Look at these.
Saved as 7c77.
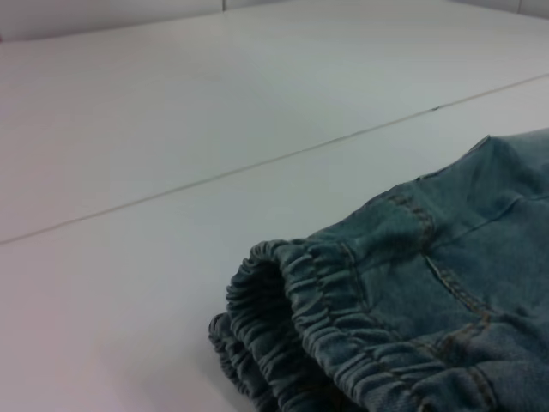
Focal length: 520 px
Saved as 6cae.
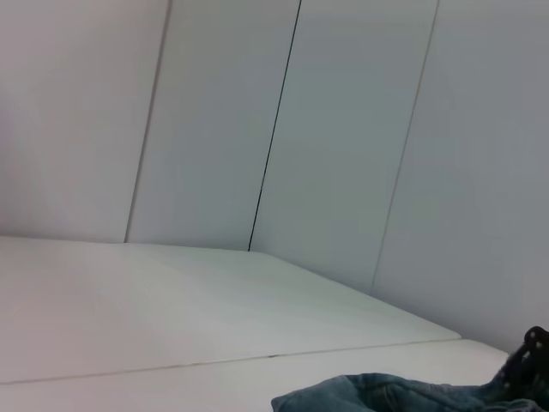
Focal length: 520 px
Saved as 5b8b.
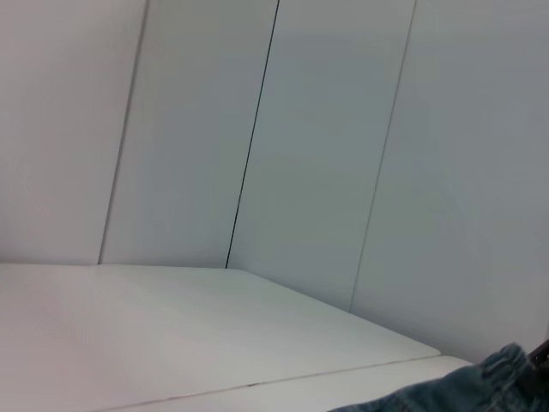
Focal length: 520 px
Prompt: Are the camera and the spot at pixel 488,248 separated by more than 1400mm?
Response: nope

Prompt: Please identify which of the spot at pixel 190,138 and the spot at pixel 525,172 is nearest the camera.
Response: spot at pixel 525,172

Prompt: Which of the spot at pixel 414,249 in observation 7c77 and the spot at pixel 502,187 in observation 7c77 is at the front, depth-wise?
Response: spot at pixel 414,249 in observation 7c77

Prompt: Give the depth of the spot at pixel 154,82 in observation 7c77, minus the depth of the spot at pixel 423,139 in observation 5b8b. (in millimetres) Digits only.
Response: -419

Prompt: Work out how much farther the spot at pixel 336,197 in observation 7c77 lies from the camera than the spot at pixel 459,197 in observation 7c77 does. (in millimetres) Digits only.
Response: 60

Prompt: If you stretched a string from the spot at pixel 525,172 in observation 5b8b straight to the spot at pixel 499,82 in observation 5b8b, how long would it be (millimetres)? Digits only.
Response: 179

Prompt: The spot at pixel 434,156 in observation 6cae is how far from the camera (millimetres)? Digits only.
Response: 1078

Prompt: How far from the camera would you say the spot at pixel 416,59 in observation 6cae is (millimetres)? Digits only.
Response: 1121

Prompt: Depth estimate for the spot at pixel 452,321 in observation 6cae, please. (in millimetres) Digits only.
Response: 1014

